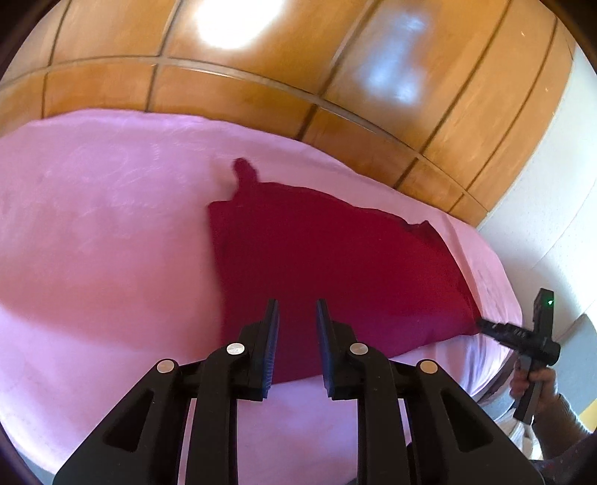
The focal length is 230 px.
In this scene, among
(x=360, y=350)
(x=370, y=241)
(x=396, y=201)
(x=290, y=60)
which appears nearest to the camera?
(x=360, y=350)

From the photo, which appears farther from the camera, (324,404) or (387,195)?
(387,195)

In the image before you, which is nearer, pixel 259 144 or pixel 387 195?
pixel 259 144

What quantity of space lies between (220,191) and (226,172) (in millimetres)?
50

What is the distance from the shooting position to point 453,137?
57.3cm

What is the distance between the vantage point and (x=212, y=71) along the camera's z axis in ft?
1.180

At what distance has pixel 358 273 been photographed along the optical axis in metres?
0.248

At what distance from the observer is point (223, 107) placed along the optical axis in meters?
0.430

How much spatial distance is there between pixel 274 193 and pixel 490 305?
59.6 cm

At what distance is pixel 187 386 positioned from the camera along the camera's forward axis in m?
0.061

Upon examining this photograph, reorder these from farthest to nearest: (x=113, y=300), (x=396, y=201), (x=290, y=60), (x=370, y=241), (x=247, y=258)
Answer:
1. (x=396, y=201)
2. (x=290, y=60)
3. (x=370, y=241)
4. (x=247, y=258)
5. (x=113, y=300)

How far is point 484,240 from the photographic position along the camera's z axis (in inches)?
32.80

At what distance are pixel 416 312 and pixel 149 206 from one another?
1.095ft

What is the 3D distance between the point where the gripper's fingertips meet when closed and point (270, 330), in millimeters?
43

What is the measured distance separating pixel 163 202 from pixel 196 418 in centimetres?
24.0

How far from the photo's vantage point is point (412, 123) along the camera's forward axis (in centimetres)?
53.5

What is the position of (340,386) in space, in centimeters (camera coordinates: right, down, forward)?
(1.3, 4.6, 6.4)

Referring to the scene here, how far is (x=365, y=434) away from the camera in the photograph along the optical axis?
4.1 cm

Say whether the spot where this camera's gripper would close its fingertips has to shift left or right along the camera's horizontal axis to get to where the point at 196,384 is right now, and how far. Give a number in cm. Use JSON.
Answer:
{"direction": "left", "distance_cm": 3.6}

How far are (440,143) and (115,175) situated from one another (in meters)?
0.825

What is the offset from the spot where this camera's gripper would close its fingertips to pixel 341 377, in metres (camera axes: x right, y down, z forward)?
(0.014, 0.010, -0.064)

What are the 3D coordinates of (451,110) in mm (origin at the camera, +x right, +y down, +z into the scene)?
(468, -418, 499)

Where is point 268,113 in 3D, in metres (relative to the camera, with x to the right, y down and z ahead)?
(-0.074, -0.307, 0.467)

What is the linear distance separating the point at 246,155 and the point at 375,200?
0.288 meters

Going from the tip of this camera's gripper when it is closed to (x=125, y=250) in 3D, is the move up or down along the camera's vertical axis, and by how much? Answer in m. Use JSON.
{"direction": "up", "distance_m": 0.030}

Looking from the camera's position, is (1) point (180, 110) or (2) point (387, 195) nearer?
(1) point (180, 110)

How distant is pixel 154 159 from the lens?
0.859 ft
